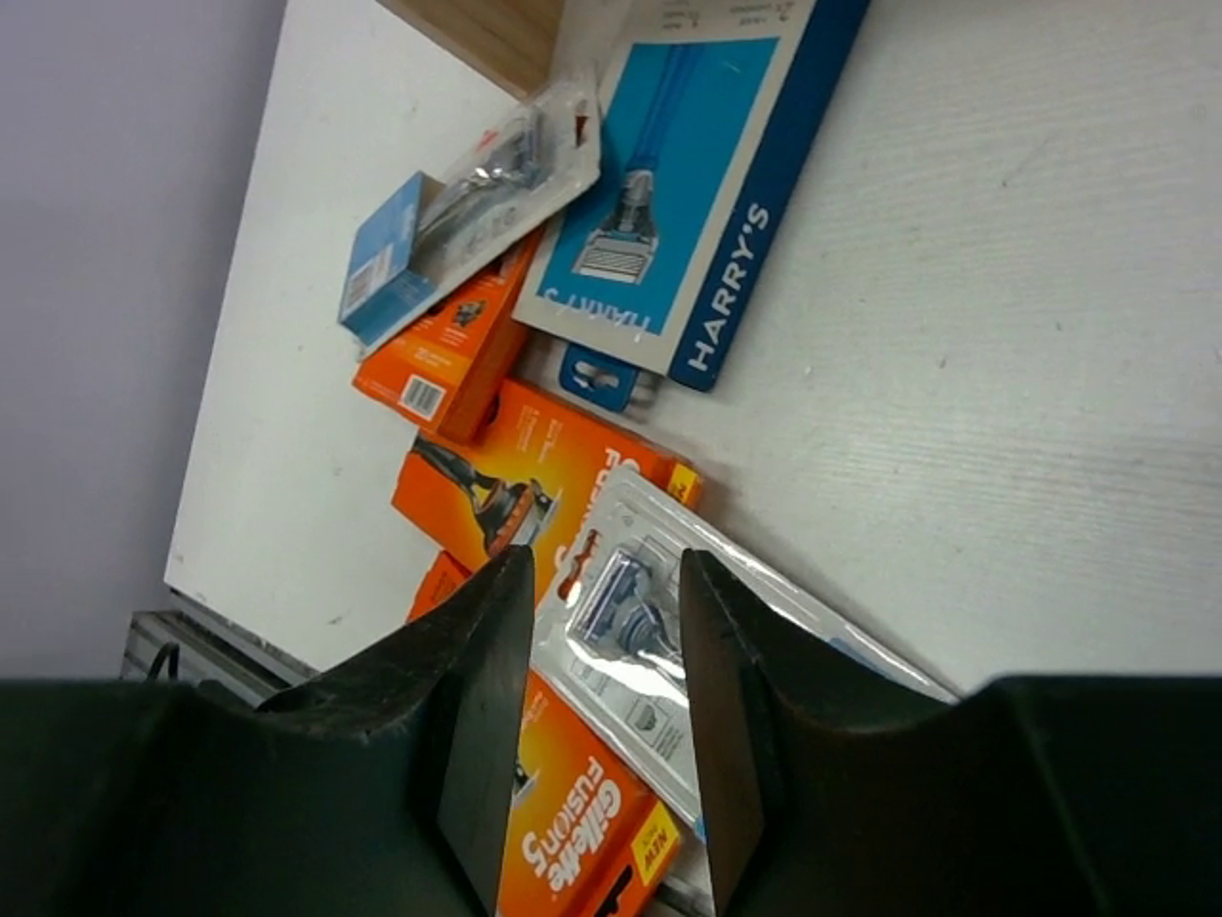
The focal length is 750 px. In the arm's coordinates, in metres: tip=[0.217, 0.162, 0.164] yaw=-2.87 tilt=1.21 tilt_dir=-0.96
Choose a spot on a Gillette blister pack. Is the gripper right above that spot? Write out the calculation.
Gillette blister pack: pixel (608, 644)
Going straight down, the gripper lands at: (907, 580)
Offset right in the picture ≈ -0.117 m
Offset up in the picture ≈ -0.025 m
Picture right, in the arm's axes = (cos(yaw), sin(yaw)) = (cos(-2.87), sin(-2.87)) = (-0.963, -0.268)
Picture up, in the arm's axes = (-sin(yaw), cos(yaw)) = (0.268, -0.963)
Move = offset right * picture right + offset up * picture up = -0.117 * (-0.963, -0.268) + (-0.025) * (0.268, -0.963) = (0.106, 0.055) m
New position = tip + move = (0.217, 0.162) + (0.106, 0.055) = (0.323, 0.217) m
Distance to move = sqrt(0.106^2 + 0.055^2) = 0.119 m
Lined up (within 0.02 m)? 0.119 >= 0.02, so no
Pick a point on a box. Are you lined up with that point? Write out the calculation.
Box: pixel (715, 94)
Going straight down, the gripper lands at: (907, 580)
Offset right in the picture ≈ -0.055 m
Offset up in the picture ≈ 0.210 m
Picture right, in the arm's axes = (cos(yaw), sin(yaw)) = (cos(-2.87), sin(-2.87)) = (-0.963, -0.268)
Picture up, in the arm's axes = (-sin(yaw), cos(yaw)) = (0.268, -0.963)
Move = offset right * picture right + offset up * picture up = -0.055 * (-0.963, -0.268) + 0.210 * (0.268, -0.963) = (0.109, -0.187) m
New position = tip + move = (0.217, 0.162) + (0.109, -0.187) = (0.326, -0.025) m
Distance to move = sqrt(0.109^2 + (-0.187)^2) = 0.216 m
Lined up (within 0.02 m)? 0.216 >= 0.02, so no
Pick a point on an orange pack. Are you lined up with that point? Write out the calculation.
Orange pack: pixel (440, 371)
Going straight down, the gripper lands at: (907, 580)
Offset right in the picture ≈ -0.214 m
Offset up in the picture ≈ 0.112 m
Picture right, in the arm's axes = (cos(yaw), sin(yaw)) = (cos(-2.87), sin(-2.87)) = (-0.963, -0.268)
Picture up, in the arm's axes = (-sin(yaw), cos(yaw)) = (0.268, -0.963)
Move = offset right * picture right + offset up * picture up = -0.214 * (-0.963, -0.268) + 0.112 * (0.268, -0.963) = (0.236, -0.051) m
New position = tip + move = (0.217, 0.162) + (0.236, -0.051) = (0.453, 0.111) m
Distance to move = sqrt(0.236^2 + (-0.051)^2) = 0.241 m
Lined up (within 0.02 m)? 0.241 >= 0.02, so no
